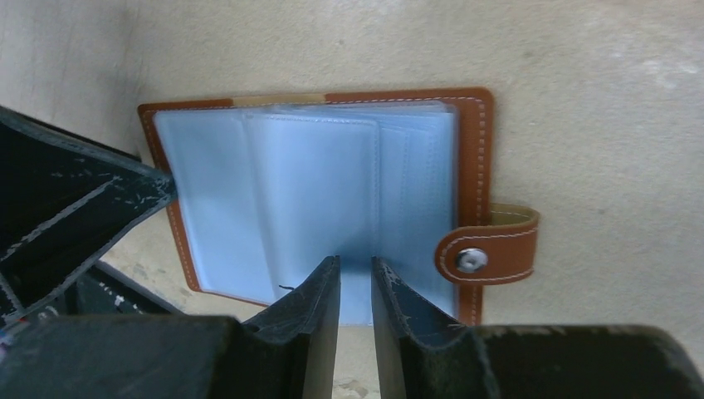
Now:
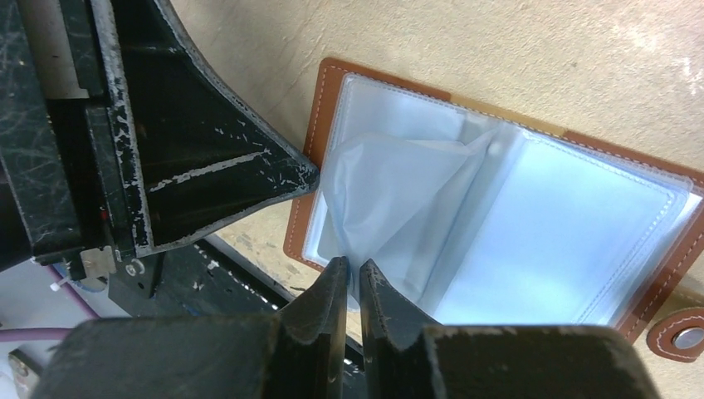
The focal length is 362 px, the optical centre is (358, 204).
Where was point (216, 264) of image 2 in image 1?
[121, 299]
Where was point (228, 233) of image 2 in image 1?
[125, 266]
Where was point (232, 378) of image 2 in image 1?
on the gripper
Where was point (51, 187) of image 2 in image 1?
out of view
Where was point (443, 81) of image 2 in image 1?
[246, 80]
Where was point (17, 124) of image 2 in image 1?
out of view
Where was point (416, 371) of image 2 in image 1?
on the gripper
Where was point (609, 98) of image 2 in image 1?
[379, 68]
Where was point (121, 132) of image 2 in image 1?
out of view
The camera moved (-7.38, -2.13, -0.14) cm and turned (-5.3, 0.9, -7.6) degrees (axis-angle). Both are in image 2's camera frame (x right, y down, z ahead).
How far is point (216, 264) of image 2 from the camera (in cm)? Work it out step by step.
Same point in image 1: (121, 299)
Lens distortion: small
Corrected for the turn = (121, 299) rotated by (5.3, -0.9, 7.6) degrees = (108, 233)
Parallax in x = 108 − 216 = -108 px
Pixels from centre = 108 − 358 = -250 px
Depth = (focal length × move right − pixels from centre × move ahead) / parallax = (362 × (-7.38) − (-250) × (-0.14)) / (-108) = (-2671.56 − 35) / (-108) = -2706.56 / (-108) = 25.1 cm
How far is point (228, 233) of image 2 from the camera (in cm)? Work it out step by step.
Same point in image 1: (125, 266)
Lens distortion: small
Corrected for the turn = (125, 266) rotated by (5.3, -0.9, 7.6) degrees = (115, 201)
Parallax in x = 115 − 228 = -113 px
Pixels from centre = 115 − 358 = -243 px
Depth = (focal length × move right − pixels from centre × move ahead) / parallax = (362 × (-7.38) − (-243) × (-0.14)) / (-113) = (-2671.56 − 34.02) / (-113) = -2705.58 / (-113) = 23.9 cm
